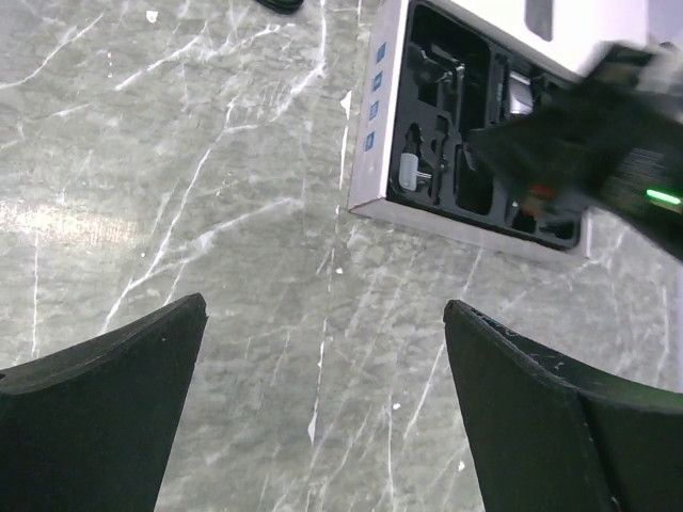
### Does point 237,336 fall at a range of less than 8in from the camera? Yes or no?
No

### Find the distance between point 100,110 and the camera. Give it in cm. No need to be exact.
31cm

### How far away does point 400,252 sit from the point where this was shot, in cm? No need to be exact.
42cm

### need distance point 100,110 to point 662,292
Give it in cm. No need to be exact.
75cm

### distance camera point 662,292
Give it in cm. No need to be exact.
62cm

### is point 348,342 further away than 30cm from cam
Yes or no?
Yes

